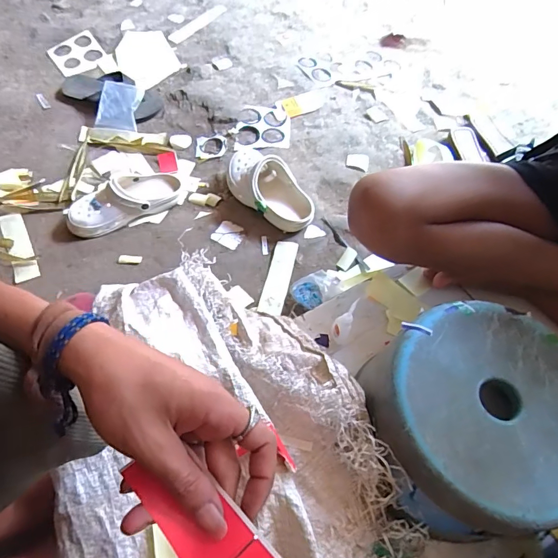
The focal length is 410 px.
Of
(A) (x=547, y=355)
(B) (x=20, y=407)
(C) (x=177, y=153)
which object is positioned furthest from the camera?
(C) (x=177, y=153)

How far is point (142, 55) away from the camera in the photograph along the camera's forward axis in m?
1.125

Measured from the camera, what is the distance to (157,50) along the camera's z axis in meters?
1.127

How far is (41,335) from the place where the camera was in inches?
9.59

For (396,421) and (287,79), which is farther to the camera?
(287,79)

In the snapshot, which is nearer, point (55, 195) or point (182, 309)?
point (182, 309)

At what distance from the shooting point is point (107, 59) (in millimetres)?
1135

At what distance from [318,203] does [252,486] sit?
2.268ft

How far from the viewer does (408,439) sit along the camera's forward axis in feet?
1.285

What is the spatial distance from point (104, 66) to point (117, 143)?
11.80 inches

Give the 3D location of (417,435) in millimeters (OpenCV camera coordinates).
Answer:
(131, 149, 391)

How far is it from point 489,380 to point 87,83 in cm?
113.5

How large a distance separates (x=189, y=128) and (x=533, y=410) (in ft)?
3.045

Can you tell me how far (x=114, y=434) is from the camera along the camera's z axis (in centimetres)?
23.7

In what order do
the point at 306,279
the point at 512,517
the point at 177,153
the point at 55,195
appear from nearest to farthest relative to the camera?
1. the point at 512,517
2. the point at 306,279
3. the point at 55,195
4. the point at 177,153

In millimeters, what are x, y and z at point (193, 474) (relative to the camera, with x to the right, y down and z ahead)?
(-51, 117, 246)

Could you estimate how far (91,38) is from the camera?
1145mm

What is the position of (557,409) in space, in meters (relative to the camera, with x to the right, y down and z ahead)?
(0.282, 0.132, 0.419)

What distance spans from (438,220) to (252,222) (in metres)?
0.406

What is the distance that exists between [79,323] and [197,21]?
48.57 inches

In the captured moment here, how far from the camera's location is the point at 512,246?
0.569 m

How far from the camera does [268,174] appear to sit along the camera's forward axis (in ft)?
2.921

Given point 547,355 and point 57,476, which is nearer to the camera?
point 57,476
